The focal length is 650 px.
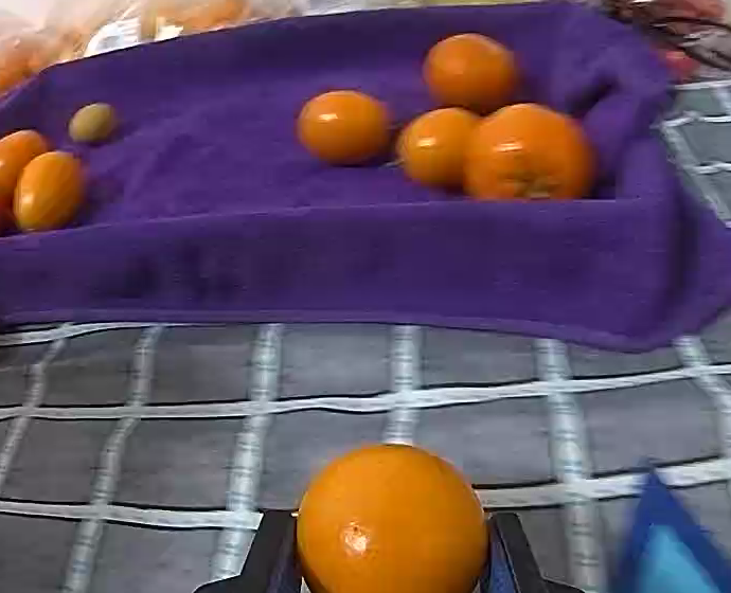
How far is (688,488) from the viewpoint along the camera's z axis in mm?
139

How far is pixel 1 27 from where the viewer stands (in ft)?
1.433

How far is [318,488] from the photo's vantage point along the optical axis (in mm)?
110

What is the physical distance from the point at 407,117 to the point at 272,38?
0.109 m

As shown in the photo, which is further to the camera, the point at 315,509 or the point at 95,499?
the point at 95,499

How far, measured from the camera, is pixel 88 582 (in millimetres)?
146

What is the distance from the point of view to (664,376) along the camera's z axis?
0.167 meters

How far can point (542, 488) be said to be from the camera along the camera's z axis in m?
0.148

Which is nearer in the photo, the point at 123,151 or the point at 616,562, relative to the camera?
the point at 616,562

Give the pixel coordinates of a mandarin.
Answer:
(391,540)

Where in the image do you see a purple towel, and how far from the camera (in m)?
(231, 238), 0.197 m

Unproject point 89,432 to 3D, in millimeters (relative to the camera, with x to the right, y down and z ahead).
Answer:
(-86, 40, 187)

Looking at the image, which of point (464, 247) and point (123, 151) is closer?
point (464, 247)

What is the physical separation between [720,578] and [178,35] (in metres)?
0.412

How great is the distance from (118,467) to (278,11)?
1.028 feet

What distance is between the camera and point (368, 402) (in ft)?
0.593

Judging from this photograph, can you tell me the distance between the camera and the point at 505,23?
12.71 inches

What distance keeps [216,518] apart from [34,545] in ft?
0.184

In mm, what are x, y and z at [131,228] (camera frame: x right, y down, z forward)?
(-76, -23, 203)
